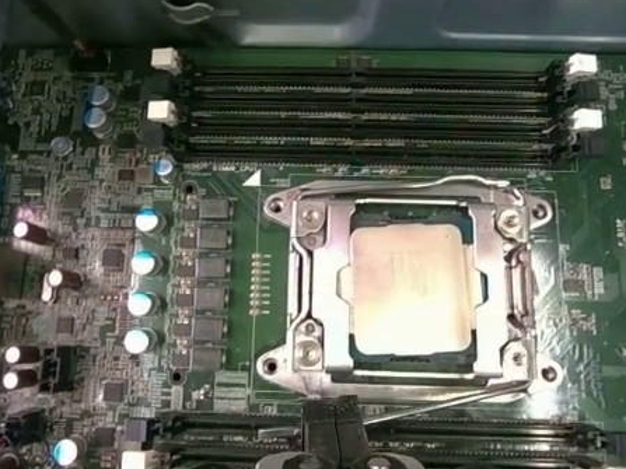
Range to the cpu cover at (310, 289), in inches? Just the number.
7.5

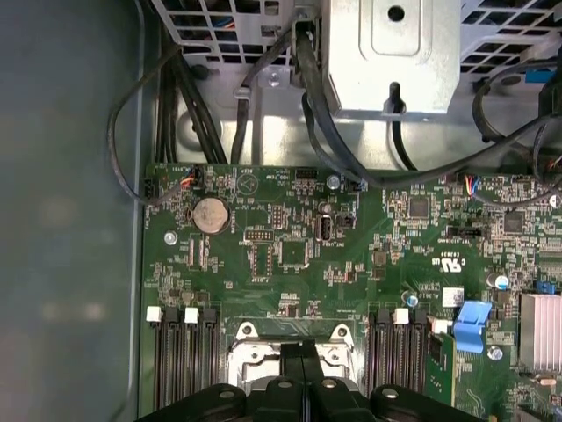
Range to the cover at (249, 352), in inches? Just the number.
7.7

